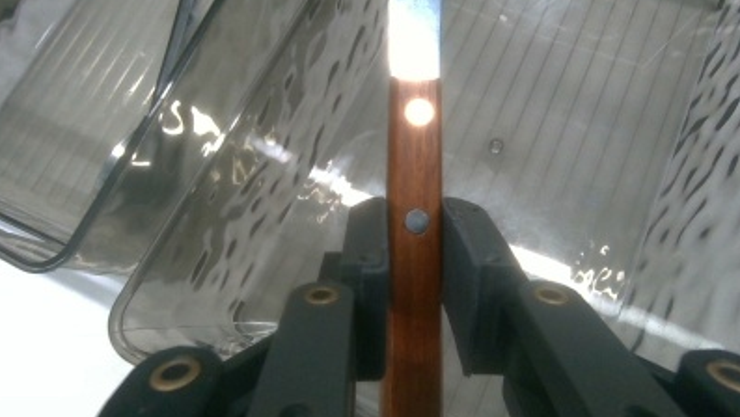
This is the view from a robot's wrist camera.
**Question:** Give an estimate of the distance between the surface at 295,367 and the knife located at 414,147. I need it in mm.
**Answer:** 50 mm

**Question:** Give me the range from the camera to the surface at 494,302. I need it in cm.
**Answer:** 7.0 cm

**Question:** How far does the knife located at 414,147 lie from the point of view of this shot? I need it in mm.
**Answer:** 84 mm

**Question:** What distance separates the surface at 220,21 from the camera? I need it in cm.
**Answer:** 13.8 cm

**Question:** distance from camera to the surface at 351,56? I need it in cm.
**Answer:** 17.6 cm

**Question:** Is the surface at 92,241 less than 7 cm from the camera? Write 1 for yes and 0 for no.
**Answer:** 0

